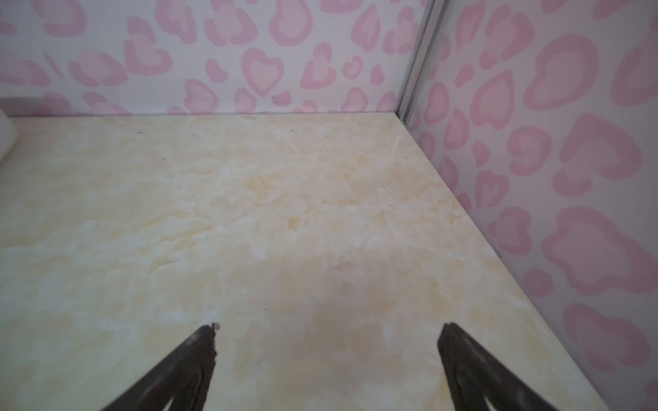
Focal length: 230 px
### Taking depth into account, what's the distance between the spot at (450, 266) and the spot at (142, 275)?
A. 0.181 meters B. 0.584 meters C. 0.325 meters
C

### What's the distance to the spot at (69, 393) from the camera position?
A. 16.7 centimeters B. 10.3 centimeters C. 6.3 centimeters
A

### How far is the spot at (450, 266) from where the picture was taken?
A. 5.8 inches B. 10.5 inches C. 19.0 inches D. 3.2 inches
B

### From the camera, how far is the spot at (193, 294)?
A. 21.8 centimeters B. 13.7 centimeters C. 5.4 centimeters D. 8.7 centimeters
A

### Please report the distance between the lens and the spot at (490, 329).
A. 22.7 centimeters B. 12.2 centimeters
A

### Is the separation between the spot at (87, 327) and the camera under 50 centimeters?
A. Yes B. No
A

